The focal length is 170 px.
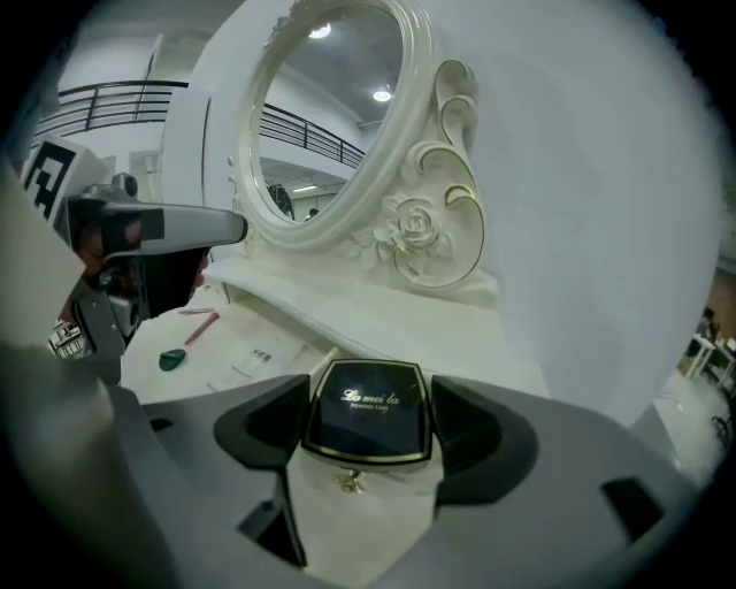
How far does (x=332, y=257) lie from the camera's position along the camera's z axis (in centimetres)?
29.6

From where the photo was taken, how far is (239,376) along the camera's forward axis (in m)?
0.19

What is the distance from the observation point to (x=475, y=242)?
0.581ft

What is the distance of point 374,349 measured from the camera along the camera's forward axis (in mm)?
139

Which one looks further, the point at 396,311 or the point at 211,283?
the point at 211,283

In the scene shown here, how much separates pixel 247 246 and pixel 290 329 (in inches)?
12.25

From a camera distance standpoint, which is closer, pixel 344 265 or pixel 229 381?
pixel 229 381

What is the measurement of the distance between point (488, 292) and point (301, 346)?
279 mm

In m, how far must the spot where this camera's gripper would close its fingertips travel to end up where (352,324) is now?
0.07

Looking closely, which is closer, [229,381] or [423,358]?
[423,358]

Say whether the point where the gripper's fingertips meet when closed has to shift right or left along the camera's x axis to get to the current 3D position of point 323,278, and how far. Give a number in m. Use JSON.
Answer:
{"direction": "left", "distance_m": 0.072}

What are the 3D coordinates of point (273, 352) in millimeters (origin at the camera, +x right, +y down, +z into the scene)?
(-148, 100, 243)

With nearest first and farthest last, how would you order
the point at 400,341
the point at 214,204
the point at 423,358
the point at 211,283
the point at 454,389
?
1. the point at 454,389
2. the point at 423,358
3. the point at 400,341
4. the point at 211,283
5. the point at 214,204

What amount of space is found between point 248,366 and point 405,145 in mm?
362

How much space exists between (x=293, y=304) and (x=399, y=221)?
0.16m

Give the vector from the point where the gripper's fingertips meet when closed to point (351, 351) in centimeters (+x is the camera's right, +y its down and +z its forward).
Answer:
(-0.7, 0.3, 4.1)

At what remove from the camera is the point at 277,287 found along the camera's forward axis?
0.862ft

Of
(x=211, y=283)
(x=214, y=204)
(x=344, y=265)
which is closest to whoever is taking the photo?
(x=344, y=265)

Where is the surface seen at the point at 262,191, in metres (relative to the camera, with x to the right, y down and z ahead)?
(-0.274, -0.256, 0.378)

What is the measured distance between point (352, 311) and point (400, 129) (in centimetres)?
22.9

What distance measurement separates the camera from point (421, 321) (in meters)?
0.18

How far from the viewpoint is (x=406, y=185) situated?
199 mm

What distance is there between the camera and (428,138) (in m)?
0.16

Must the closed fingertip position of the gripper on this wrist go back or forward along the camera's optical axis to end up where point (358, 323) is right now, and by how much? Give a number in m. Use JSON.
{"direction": "forward", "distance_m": 0.066}

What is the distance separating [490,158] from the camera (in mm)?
158

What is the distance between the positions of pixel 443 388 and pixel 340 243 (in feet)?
0.81

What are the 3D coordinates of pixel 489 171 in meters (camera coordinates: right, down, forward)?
(0.156, -0.149, 0.168)
